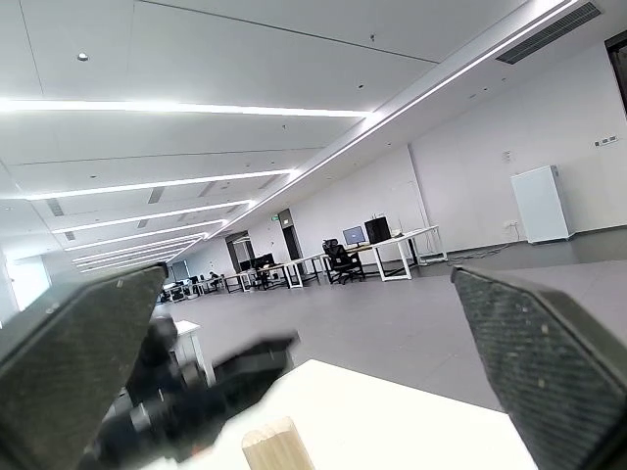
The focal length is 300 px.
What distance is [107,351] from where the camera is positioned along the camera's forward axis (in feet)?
0.224

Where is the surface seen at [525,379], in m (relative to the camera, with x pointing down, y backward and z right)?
(0.027, -0.063, 0.045)

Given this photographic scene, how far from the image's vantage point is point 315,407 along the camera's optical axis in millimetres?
628

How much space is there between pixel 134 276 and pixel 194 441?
0.530ft

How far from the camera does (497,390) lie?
0.074 metres

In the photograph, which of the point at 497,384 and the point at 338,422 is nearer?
the point at 497,384

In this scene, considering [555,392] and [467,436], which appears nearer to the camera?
[555,392]

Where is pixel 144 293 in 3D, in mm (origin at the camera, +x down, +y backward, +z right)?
(12, -83, -47)

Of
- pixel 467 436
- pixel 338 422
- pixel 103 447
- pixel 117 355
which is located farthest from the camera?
pixel 338 422

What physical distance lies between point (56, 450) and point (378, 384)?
68.1cm

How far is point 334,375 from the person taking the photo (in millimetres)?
760

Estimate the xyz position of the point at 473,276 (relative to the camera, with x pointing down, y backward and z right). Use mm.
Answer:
(7, -81, 44)

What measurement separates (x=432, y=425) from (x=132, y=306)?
1.780 feet

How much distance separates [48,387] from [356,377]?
73.5cm

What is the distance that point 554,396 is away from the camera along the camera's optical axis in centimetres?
5.6

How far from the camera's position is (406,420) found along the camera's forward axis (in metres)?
0.512

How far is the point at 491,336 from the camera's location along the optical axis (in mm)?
75

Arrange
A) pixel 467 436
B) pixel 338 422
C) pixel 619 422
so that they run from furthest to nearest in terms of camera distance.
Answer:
pixel 338 422 > pixel 467 436 > pixel 619 422

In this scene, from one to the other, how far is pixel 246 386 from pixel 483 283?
164 millimetres

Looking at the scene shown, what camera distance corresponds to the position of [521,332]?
0.064m

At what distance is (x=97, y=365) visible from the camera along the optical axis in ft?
0.213
